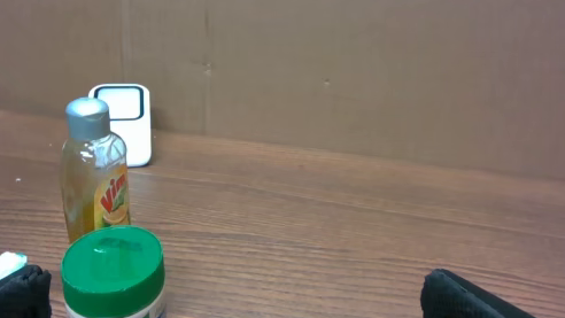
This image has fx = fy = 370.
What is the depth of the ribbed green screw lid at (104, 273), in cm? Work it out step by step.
Real span ~ 6.2 cm
Edges: (62, 277), (163, 268)
Span in the image = sqrt((163 - 62)**2 + (277 - 268)**2) = 101 px
Distance from the camera = focal length * real span / span in the image = 370 * 6.2 / 101 = 22.7 cm
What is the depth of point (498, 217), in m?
0.468
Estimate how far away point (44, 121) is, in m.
0.669
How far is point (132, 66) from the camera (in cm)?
62.8
